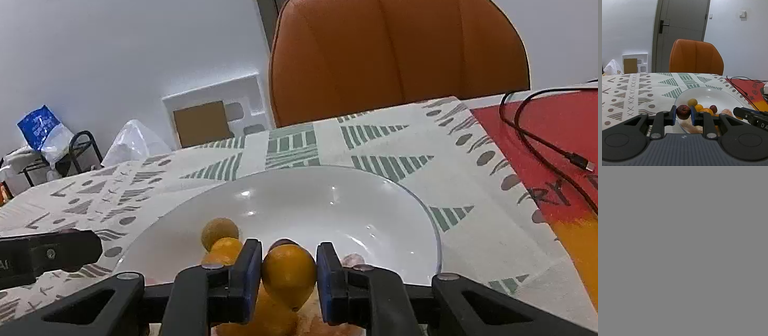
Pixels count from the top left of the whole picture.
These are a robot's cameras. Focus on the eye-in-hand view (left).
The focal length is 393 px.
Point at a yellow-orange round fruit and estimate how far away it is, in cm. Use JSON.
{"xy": [289, 273], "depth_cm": 11.9}
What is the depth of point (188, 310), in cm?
7.2
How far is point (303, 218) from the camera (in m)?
0.286
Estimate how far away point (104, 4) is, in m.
1.571
